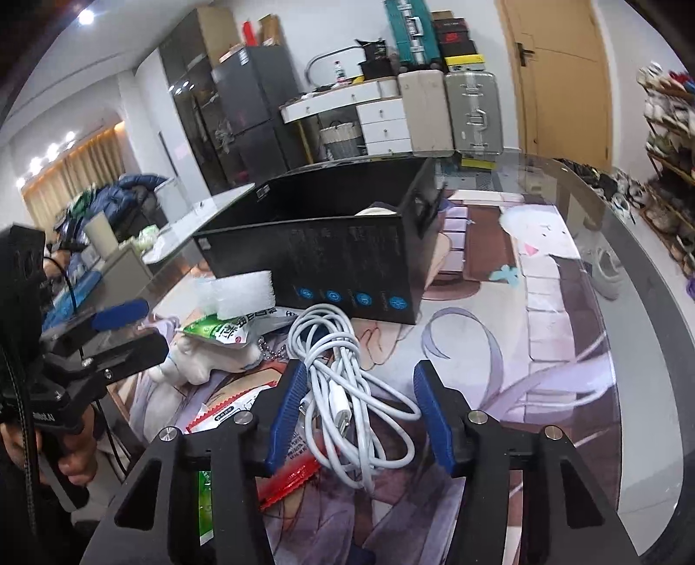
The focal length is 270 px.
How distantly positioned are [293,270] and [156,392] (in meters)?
0.158

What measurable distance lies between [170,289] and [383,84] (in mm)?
1889

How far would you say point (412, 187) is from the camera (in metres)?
0.139

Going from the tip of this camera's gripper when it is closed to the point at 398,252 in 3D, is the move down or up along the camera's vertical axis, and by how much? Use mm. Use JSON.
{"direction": "up", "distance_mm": 61}

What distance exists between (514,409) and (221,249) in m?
0.220

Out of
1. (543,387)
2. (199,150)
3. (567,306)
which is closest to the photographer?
(543,387)

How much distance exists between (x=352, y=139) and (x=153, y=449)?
2.183 m

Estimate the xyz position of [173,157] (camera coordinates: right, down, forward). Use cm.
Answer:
(-230.0, -176.7, 231.0)

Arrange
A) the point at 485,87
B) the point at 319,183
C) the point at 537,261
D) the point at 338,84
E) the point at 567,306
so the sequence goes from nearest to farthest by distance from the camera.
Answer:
1. the point at 567,306
2. the point at 537,261
3. the point at 319,183
4. the point at 485,87
5. the point at 338,84

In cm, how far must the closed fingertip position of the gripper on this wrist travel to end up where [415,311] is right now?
5.4

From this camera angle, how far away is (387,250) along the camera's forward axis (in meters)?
0.135

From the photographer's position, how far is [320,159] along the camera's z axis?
86.62 inches

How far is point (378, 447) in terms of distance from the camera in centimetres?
10.7

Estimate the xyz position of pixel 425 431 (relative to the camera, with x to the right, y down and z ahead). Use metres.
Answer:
(0.031, 0.062, 0.114)

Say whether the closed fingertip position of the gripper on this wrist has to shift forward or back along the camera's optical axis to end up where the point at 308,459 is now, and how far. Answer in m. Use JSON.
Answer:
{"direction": "back", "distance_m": 0.030}

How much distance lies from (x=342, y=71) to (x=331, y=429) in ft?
7.006

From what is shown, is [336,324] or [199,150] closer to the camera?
[336,324]

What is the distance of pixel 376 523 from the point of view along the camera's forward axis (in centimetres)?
8.5

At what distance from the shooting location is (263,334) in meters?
0.186

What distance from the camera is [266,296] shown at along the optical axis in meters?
0.152

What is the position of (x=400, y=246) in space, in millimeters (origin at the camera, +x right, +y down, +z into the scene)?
(20, -27, 130)

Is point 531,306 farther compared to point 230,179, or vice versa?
point 230,179

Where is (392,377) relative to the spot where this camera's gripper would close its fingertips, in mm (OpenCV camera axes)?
(17, 5, 12)

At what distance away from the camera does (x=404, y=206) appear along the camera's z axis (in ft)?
0.404

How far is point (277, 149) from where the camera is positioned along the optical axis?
195.5cm

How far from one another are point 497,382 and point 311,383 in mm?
95
